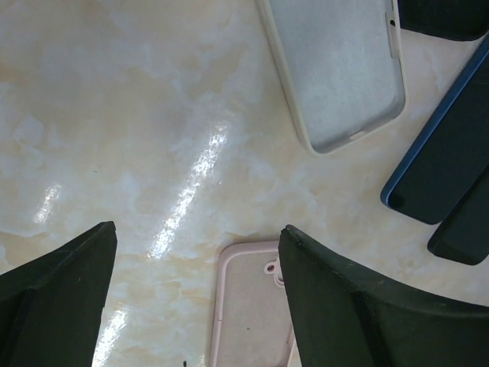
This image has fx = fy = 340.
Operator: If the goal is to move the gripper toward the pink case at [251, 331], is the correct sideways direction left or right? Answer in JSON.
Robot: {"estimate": "right"}
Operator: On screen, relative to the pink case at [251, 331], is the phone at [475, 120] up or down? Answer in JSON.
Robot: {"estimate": "up"}
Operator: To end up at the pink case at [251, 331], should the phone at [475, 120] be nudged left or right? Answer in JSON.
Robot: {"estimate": "left"}
